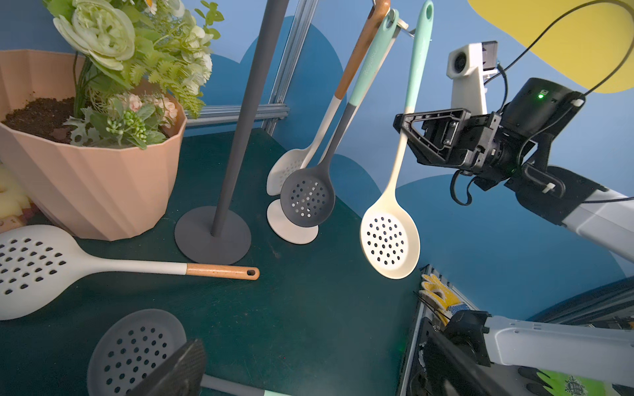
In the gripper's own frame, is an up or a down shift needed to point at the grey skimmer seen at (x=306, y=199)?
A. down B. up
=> A
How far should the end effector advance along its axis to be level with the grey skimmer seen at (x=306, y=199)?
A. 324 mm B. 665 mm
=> A
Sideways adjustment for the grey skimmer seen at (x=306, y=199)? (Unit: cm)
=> left by 1.1 cm
